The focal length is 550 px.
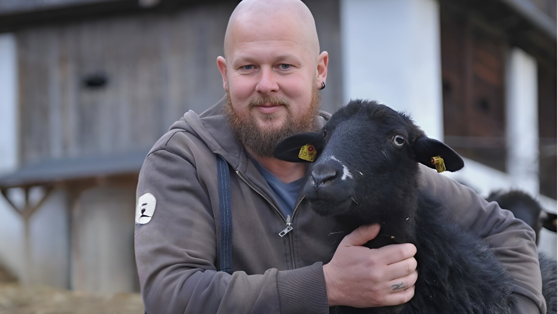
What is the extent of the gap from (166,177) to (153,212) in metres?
0.20

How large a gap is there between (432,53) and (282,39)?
6111 mm

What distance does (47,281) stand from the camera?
10.8 metres

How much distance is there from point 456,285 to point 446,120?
8.08 metres

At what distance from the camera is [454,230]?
296cm

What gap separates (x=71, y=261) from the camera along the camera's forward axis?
35.0 ft

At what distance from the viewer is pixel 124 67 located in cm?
1007

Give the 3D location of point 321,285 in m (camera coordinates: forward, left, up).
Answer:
(2.42, -0.19, -0.57)

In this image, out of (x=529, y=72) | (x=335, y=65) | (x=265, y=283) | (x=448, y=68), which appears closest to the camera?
(x=265, y=283)

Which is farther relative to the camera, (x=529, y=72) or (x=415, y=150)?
(x=529, y=72)

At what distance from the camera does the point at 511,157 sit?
11.1 metres

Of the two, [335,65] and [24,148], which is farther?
[24,148]

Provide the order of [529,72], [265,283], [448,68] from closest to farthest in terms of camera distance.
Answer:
[265,283] < [448,68] < [529,72]

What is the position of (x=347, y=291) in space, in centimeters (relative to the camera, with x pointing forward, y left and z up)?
(241, -30, -59)

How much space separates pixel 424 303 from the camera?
2666 mm

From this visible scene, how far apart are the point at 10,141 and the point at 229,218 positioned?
9.43 m

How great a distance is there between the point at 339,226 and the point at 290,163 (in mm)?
567

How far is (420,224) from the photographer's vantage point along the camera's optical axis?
9.02ft

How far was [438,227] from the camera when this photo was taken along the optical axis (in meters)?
2.80

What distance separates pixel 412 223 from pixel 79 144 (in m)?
8.91

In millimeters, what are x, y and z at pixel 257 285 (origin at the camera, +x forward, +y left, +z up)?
(2416, 93, -565)

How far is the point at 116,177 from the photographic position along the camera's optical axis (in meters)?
10.1
